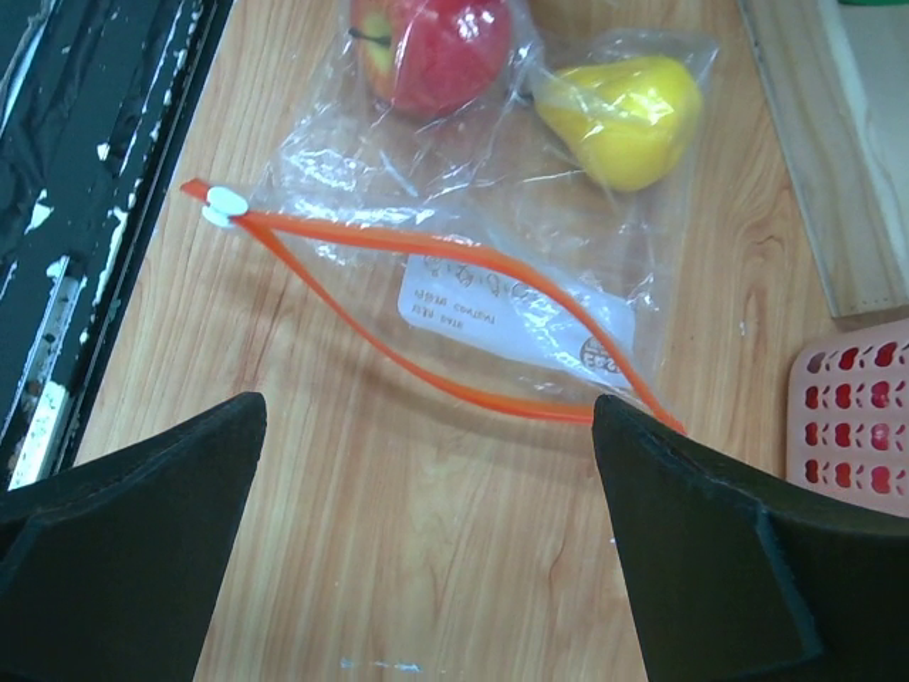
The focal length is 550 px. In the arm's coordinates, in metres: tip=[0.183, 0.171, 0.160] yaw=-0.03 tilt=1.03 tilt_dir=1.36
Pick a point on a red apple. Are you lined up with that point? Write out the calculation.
Red apple: at (431, 56)
Spot straight below the gripper: (355, 410)
Gap right in the picture ≈ 0.023 m
Gap up in the picture ≈ 0.167 m
Picture right, in the arm's axes = (cos(yaw), sin(yaw)) = (cos(-0.03), sin(-0.03)) = (1.000, -0.030)
Picture up, in the arm's axes = (-sin(yaw), cos(yaw)) = (0.030, 1.000)
Move = gap right × picture right + gap up × picture up = 0.023 × (1.000, -0.030) + 0.167 × (0.030, 1.000) = (0.028, 0.166) m
Target = tip + move = (0.183, 0.171) + (0.028, 0.166) = (0.211, 0.337) m
Length of the move = √(0.028² + 0.166²) = 0.168 m
Lined up (within 0.02 m)? 0.168 ≥ 0.02, so no
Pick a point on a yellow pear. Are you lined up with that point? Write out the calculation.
Yellow pear: at (627, 114)
Spot straight below the gripper: (355, 410)
Gap right in the picture ≈ 0.126 m
Gap up in the picture ≈ 0.153 m
Picture right, in the arm's axes = (cos(yaw), sin(yaw)) = (cos(-0.03), sin(-0.03)) = (1.000, -0.030)
Picture up, in the arm's axes = (-sin(yaw), cos(yaw)) = (0.030, 1.000)
Move = gap right × picture right + gap up × picture up = 0.126 × (1.000, -0.030) + 0.153 × (0.030, 1.000) = (0.131, 0.149) m
Target = tip + move = (0.183, 0.171) + (0.131, 0.149) = (0.314, 0.320) m
Length of the move = √(0.131² + 0.149²) = 0.198 m
Lined up (within 0.02 m)? 0.198 ≥ 0.02, so no
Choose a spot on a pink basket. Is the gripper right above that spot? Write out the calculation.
Pink basket: at (847, 448)
Spot straight below the gripper: (355, 410)
Gap right in the picture ≈ 0.264 m
Gap up in the picture ≈ -0.019 m
Picture right, in the arm's axes = (cos(yaw), sin(yaw)) = (cos(-0.03), sin(-0.03)) = (1.000, -0.030)
Picture up, in the arm's axes = (-sin(yaw), cos(yaw)) = (0.030, 1.000)
Move = gap right × picture right + gap up × picture up = 0.264 × (1.000, -0.030) + (-0.019) × (0.030, 1.000) = (0.263, -0.027) m
Target = tip + move = (0.183, 0.171) + (0.263, -0.027) = (0.446, 0.144) m
Length of the move = √(0.263² + (-0.027)²) = 0.264 m
Lined up (within 0.02 m)? 0.264 ≥ 0.02, so no
